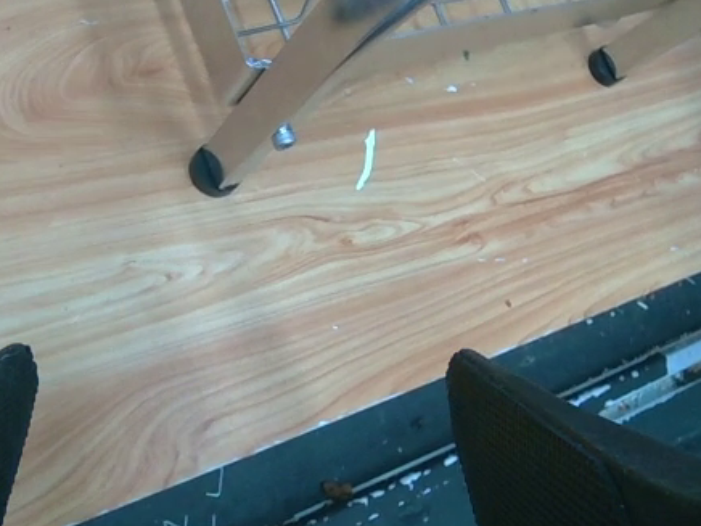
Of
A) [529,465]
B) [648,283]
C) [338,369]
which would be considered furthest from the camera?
[648,283]

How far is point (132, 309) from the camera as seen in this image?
0.271 meters

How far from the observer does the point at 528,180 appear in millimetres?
392

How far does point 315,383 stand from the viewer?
11.92 inches

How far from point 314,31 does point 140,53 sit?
0.401 ft

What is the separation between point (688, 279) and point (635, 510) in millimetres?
417

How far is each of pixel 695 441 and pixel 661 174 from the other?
0.506 ft

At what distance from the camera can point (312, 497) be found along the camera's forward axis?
12.17 inches

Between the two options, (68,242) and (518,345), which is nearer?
(68,242)

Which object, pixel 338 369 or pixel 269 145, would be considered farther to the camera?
pixel 338 369

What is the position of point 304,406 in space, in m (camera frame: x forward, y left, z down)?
(0.297, 0.021, 0.061)

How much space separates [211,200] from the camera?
299 millimetres

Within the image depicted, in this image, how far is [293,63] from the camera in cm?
22.3

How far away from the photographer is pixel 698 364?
423 mm

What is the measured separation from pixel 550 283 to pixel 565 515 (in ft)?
0.955

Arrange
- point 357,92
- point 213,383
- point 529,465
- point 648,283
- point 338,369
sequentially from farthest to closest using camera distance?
point 648,283 > point 357,92 > point 338,369 > point 213,383 > point 529,465

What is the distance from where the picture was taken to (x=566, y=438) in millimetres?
102

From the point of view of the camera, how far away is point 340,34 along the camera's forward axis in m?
0.204

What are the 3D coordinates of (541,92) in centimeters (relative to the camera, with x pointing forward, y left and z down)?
(41.3, -10.4, -9.5)

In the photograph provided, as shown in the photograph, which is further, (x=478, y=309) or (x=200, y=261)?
(x=478, y=309)

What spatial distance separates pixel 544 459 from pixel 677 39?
36.1cm

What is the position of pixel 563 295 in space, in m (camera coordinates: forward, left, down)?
(0.384, -0.109, 0.017)

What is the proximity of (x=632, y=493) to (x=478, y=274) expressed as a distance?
0.277 meters
